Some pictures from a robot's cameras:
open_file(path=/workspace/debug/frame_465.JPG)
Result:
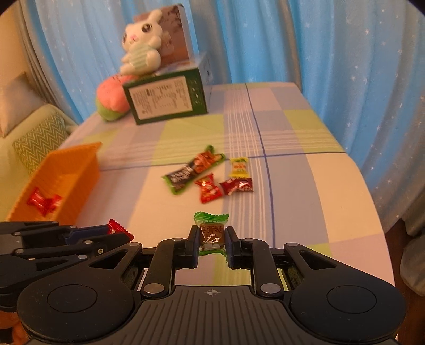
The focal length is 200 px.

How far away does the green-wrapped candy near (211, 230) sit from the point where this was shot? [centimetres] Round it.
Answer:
14 centimetres.
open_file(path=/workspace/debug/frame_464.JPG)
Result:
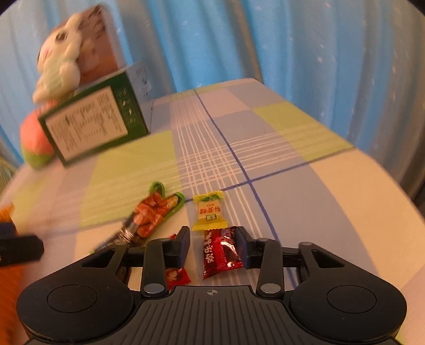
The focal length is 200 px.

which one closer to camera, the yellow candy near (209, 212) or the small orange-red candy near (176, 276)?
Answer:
The small orange-red candy.
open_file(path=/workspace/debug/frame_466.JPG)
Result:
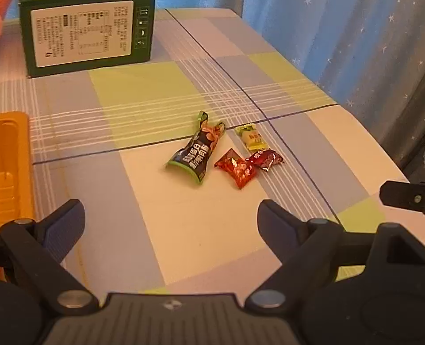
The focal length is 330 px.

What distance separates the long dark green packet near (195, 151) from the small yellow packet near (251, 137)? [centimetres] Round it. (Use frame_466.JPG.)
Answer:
9 centimetres.
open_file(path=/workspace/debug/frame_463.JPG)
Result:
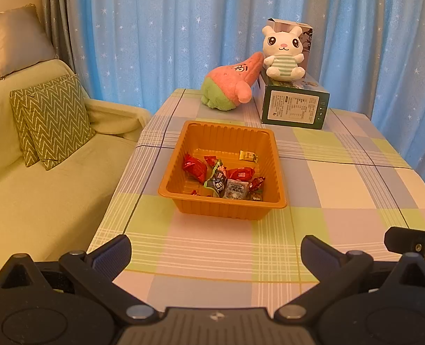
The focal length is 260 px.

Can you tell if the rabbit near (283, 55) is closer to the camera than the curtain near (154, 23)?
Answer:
Yes.
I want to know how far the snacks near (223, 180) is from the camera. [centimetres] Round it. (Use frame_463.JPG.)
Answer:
51 centimetres.
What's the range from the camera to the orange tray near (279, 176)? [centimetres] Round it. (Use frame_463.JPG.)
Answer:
48 centimetres.
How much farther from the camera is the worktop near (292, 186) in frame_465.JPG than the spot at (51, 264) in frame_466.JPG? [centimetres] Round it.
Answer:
22 centimetres.
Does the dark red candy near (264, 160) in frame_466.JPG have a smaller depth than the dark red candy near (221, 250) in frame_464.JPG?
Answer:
No.
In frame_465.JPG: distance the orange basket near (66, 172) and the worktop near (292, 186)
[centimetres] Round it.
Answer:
52 centimetres.
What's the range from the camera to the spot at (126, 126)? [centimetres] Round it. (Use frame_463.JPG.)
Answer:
129 centimetres.
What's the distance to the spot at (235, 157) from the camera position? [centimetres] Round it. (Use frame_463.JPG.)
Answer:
63 centimetres.
